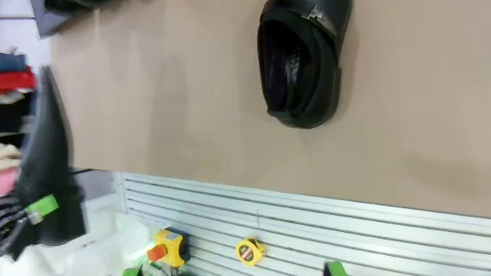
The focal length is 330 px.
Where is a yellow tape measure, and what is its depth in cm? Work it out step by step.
Pixel: (250, 249)
Edges: (240, 242), (259, 260)
Apparent size = sqrt((259 - 240)^2 + (260 - 242)^2) = 26 px
Physical size ≈ 5.8 cm
Distance from the camera = focal length * physical size / apparent size = 330 * 5.8 / 26 = 73.6 cm
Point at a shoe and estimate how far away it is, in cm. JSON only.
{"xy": [306, 10], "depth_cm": 31.6}
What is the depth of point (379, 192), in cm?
39.1
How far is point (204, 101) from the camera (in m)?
0.530
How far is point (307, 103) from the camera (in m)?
0.343
